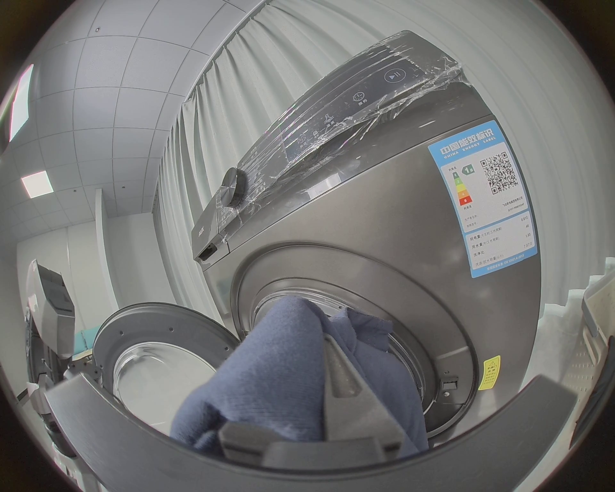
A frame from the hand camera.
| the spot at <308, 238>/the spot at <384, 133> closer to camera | the spot at <384, 133> |
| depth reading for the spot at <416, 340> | 141mm |
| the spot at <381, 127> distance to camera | 113mm |
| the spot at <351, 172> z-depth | 138mm |
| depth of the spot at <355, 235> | 152mm |
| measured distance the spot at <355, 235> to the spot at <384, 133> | 93mm |
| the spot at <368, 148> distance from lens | 124mm |
